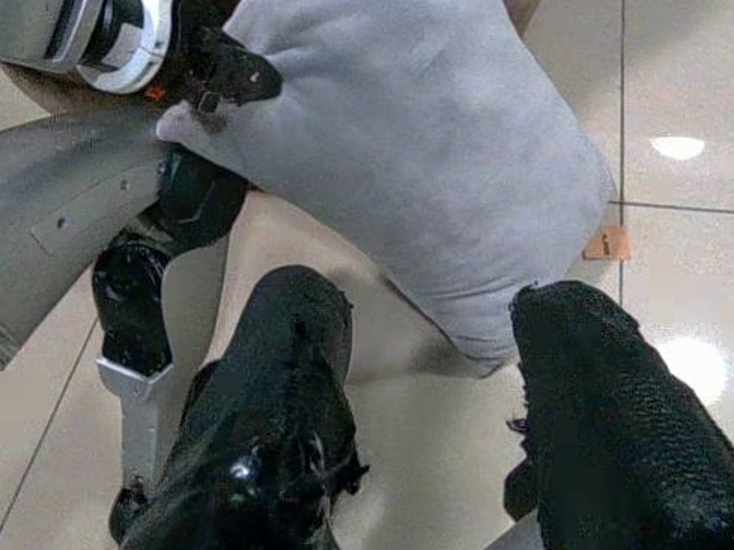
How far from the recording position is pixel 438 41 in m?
0.401

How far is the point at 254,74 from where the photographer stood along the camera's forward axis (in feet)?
1.186

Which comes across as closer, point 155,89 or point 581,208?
point 155,89

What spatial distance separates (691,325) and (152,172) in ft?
1.703

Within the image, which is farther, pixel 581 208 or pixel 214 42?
pixel 581 208

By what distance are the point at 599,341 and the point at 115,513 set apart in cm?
65.0

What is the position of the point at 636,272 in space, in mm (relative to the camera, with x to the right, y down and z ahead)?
(286, -2, 637)

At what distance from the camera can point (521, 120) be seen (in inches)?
18.94

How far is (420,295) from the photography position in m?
0.569

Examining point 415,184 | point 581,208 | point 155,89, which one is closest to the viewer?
point 155,89

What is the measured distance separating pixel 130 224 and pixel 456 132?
0.244 meters

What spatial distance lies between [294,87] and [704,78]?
58.4 cm

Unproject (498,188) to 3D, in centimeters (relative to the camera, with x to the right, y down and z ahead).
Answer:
(10.8, -7.1, 49.6)

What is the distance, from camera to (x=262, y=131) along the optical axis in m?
0.407

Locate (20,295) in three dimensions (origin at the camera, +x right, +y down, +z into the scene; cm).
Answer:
(-18.1, 1.0, 32.5)

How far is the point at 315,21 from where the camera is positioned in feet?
1.211

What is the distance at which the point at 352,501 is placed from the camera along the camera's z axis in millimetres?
603

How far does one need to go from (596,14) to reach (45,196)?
2.412ft

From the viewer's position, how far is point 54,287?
13.94 inches

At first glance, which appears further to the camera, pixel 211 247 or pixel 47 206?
pixel 211 247

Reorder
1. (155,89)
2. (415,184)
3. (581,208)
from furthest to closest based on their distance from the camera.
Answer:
(581,208), (415,184), (155,89)

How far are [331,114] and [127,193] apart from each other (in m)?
0.142

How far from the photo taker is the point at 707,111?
70.7cm
